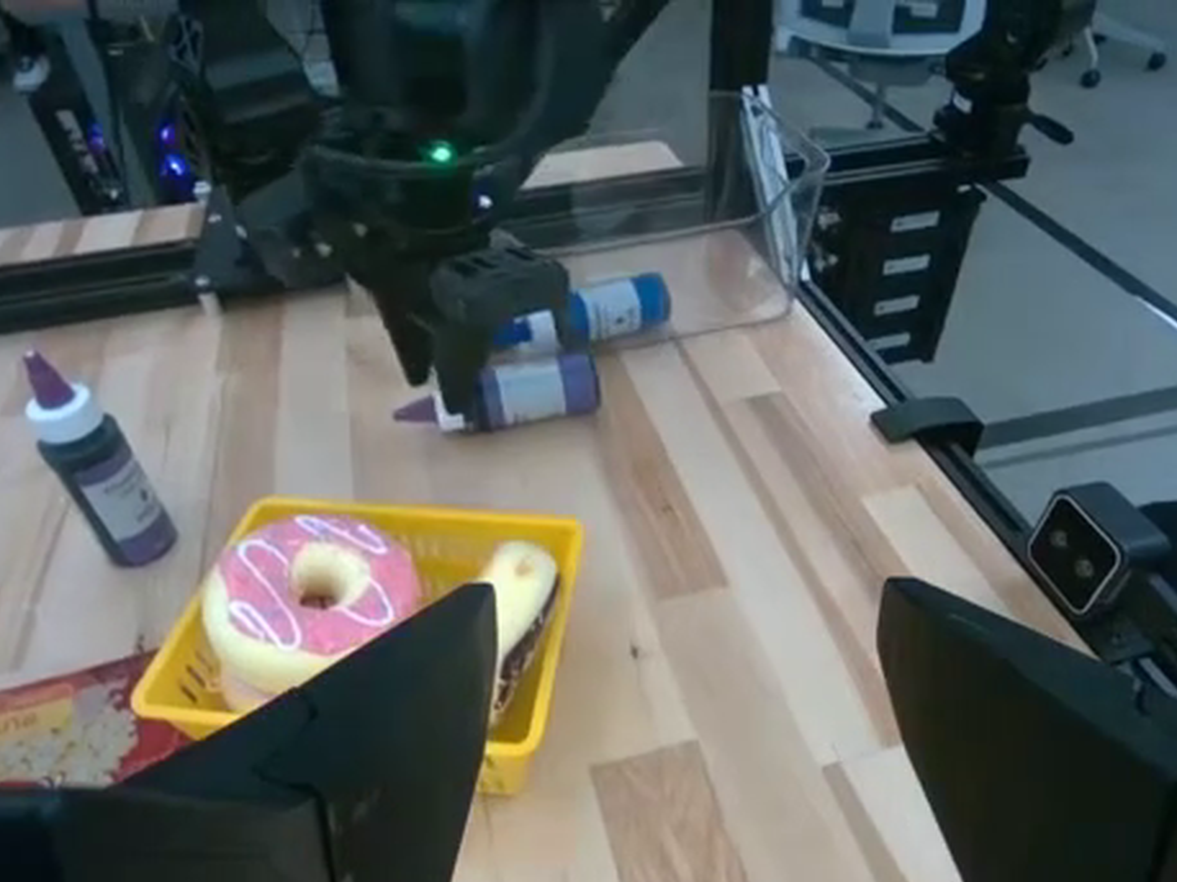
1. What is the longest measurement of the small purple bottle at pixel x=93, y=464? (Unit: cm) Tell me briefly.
About 11.6 cm.
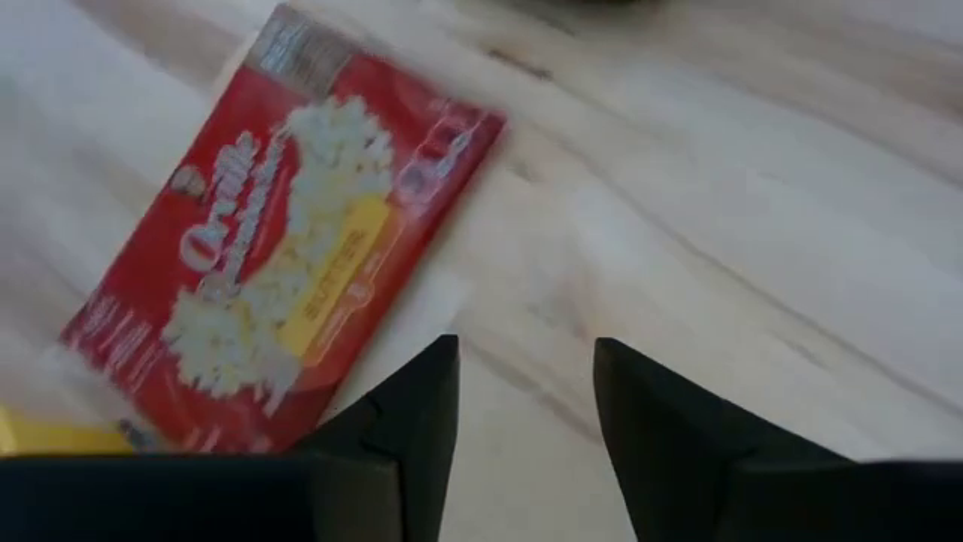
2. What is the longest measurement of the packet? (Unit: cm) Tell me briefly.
About 15.7 cm.
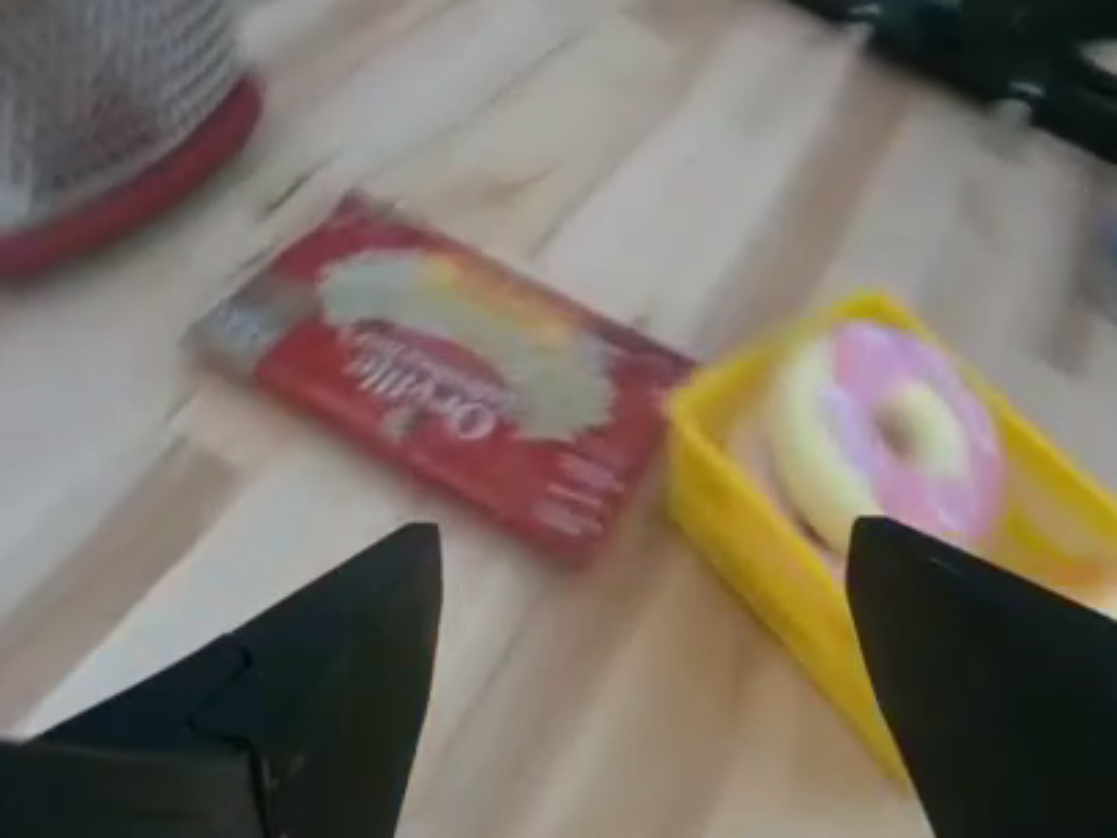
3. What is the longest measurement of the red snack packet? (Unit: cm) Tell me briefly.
About 16.4 cm.
